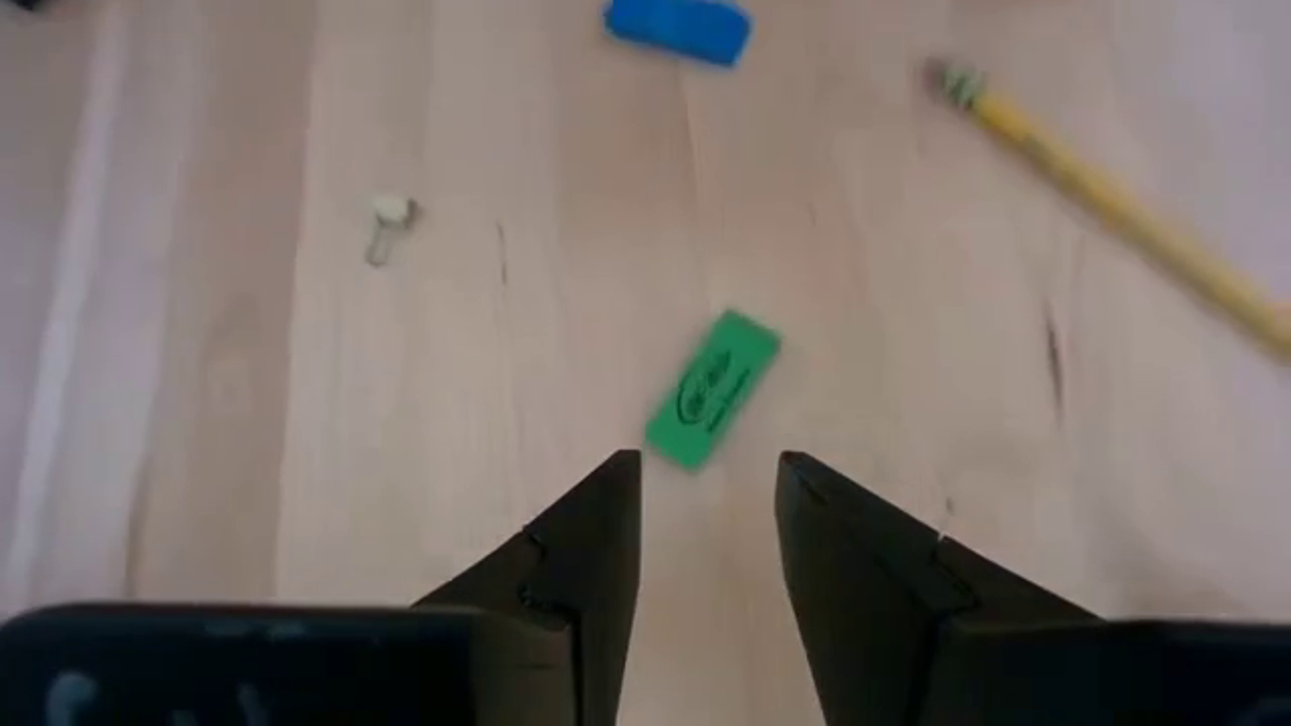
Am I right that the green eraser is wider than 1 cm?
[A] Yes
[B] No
A
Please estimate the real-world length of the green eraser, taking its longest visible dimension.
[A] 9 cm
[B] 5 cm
B
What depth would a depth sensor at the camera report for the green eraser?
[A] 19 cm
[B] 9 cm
A
